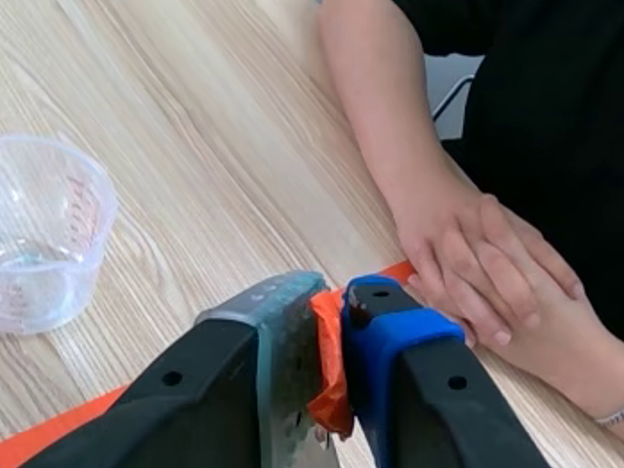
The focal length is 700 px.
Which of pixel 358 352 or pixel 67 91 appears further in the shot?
pixel 67 91

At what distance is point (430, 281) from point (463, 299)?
34 millimetres

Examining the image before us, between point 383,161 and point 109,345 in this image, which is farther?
point 383,161

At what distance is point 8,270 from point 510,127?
17.44 inches

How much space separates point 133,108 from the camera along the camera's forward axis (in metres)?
0.579

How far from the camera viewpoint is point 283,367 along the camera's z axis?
111 mm

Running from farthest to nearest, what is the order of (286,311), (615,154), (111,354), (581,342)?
(615,154), (581,342), (111,354), (286,311)

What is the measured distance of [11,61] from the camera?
1.871ft

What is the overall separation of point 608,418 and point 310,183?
0.993 feet

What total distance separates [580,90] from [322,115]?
22.5cm

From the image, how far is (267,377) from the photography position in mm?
107

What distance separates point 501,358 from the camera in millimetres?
533

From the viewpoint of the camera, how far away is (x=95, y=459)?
0.073 meters

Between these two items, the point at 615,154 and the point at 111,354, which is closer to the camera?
the point at 111,354

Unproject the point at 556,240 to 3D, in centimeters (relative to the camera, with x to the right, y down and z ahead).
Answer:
(23.2, 0.5, 64.3)

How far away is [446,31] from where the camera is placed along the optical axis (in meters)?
0.656

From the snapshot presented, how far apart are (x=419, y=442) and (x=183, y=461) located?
1.18 inches

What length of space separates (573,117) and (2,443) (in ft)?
1.588

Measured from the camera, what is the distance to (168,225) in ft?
1.704

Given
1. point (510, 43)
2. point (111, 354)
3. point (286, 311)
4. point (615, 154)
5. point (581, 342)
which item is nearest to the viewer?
point (286, 311)

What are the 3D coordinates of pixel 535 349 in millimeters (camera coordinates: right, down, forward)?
(165, 85, 499)

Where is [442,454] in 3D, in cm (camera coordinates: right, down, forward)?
(1.5, 2.6, 7.9)

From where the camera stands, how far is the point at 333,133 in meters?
0.635
